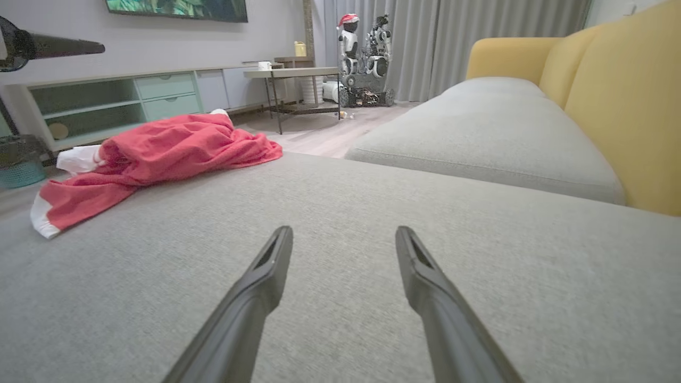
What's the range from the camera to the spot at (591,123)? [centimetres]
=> 75.3
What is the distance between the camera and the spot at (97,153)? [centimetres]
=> 33.1
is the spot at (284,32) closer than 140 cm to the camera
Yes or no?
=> no
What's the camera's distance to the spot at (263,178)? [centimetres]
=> 34.9
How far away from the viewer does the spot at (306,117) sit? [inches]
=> 105.8
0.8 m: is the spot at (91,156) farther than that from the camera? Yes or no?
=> no
